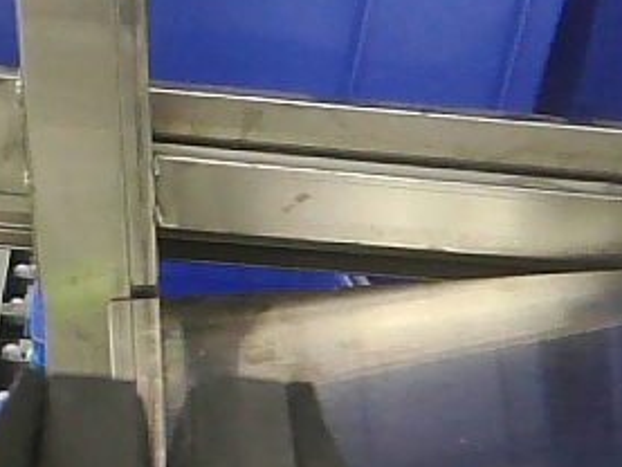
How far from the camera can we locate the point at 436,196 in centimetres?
59.6

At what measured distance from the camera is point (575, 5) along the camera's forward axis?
0.760 metres

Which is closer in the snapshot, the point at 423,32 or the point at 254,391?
the point at 254,391

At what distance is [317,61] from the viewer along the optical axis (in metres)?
0.689

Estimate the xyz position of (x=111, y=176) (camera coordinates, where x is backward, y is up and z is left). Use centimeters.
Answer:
(-53.9, 2.8, 9.7)

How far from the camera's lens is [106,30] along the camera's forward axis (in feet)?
1.688

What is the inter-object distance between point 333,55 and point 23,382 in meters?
0.594

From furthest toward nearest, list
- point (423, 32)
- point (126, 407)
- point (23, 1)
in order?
point (423, 32), point (23, 1), point (126, 407)

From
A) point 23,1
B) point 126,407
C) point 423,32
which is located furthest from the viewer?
point 423,32

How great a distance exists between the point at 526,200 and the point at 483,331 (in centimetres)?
10.0

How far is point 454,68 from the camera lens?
28.24 inches

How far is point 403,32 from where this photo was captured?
0.697 metres

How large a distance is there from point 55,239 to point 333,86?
0.229 meters

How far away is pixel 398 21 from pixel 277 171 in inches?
6.84

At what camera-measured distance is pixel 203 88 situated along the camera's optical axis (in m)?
0.598

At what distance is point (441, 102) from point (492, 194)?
136mm

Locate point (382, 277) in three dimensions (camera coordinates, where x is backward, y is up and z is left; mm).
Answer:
(-610, -23, -38)

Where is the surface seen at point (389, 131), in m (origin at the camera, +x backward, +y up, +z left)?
(-0.610, 0.055, -0.041)

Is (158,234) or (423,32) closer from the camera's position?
(158,234)

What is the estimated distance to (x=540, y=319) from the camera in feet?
1.826

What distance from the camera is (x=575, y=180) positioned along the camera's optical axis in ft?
2.140

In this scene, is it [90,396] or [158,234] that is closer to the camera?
[90,396]

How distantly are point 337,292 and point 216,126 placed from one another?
0.356ft
